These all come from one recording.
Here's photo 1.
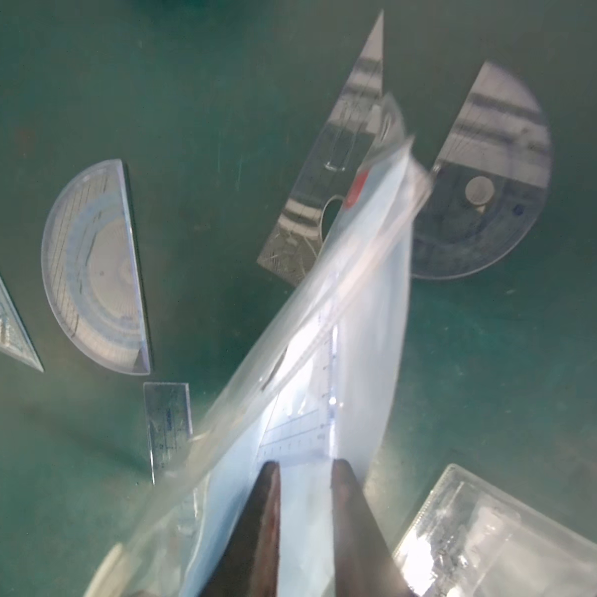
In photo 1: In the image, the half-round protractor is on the right.
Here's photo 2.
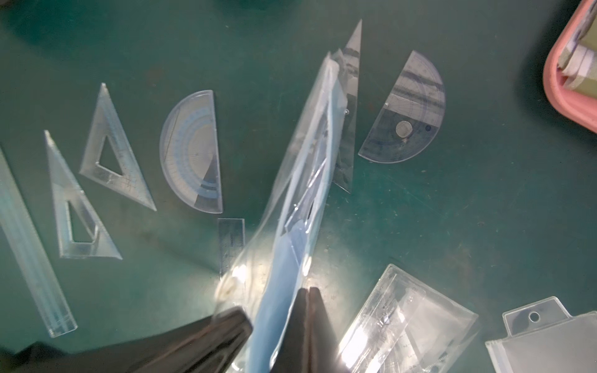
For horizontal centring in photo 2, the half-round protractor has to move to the left.
